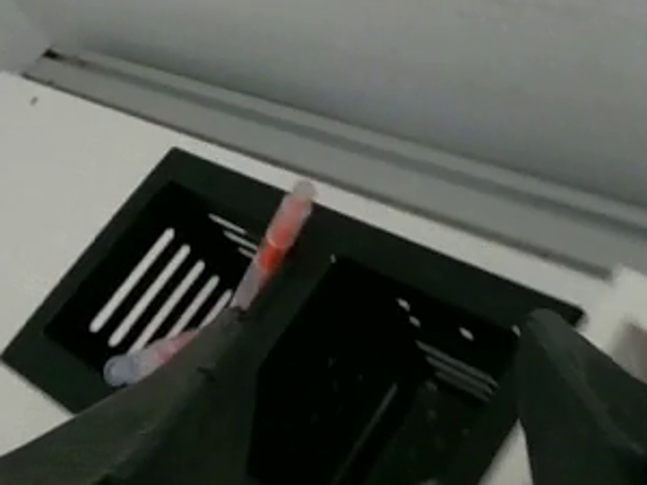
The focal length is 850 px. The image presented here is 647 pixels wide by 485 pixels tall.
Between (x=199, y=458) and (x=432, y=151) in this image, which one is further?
(x=432, y=151)

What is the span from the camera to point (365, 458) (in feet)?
1.153

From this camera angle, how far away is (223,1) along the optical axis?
21.67 inches

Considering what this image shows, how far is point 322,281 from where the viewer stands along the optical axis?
0.290 meters

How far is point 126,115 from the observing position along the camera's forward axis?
608 millimetres

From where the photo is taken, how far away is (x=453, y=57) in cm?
45.1

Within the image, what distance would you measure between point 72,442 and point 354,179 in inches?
16.53

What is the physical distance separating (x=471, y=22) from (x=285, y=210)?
18.1cm

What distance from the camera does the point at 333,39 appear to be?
50.9 cm

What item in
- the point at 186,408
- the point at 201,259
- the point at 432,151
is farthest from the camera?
the point at 432,151

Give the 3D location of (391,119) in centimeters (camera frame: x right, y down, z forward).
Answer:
(4.4, -7.9, 53.9)

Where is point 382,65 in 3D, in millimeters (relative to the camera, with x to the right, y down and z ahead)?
(36, -105, 499)

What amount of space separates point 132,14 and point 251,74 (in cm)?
11.5

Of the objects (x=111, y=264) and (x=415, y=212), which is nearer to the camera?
(x=111, y=264)

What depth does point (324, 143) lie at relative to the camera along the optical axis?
54.2 centimetres

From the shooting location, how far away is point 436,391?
1.183 feet

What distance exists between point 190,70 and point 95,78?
0.074 metres

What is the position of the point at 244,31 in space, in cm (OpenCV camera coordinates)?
(-5.1, -14.1, 56.5)

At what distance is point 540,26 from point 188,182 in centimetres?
18.1

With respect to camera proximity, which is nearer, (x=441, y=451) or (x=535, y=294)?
(x=535, y=294)

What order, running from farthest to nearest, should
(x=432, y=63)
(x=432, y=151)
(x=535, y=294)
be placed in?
(x=432, y=151) → (x=432, y=63) → (x=535, y=294)

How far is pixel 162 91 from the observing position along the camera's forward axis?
2.081 ft
